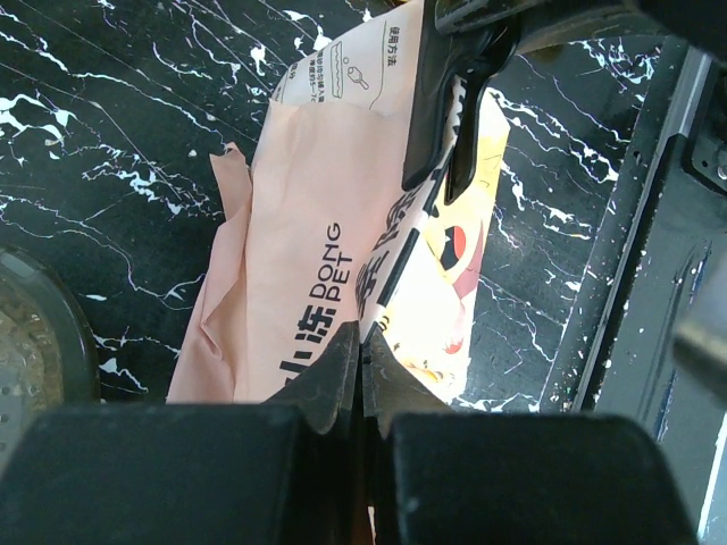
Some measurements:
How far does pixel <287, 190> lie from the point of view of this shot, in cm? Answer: 18.6 cm
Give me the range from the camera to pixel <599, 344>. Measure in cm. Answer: 34.8 cm
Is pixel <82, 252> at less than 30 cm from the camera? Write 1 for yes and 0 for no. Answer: 1
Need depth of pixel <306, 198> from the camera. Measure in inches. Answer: 7.1 in
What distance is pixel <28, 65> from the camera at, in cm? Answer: 25.6 cm
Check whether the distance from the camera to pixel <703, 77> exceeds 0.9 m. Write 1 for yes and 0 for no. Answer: 0
